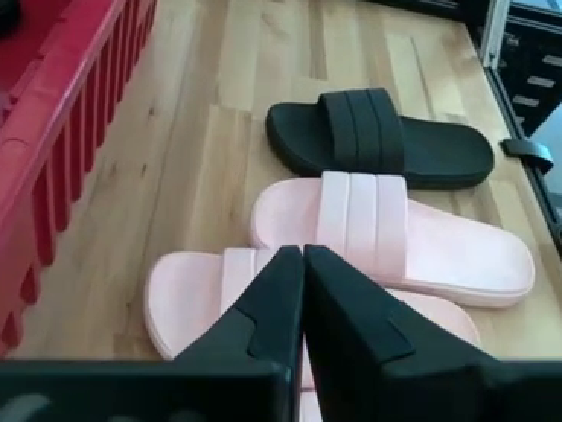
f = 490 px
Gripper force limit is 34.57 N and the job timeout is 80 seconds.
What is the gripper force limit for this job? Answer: 34.57 N
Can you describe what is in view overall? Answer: Pink slide sandals and a black one lie on a wooden surface, with the dark gripper in front of them. Part of a red plastic container with a ribbed edge is on the left. Some dark framing and equipment can be seen at the upper right.
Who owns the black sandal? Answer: Can't tell from the photo.
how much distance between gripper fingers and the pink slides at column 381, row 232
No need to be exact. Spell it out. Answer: two hundred ninety-three millimetres
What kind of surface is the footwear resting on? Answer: It is resting on a light wooden surface.
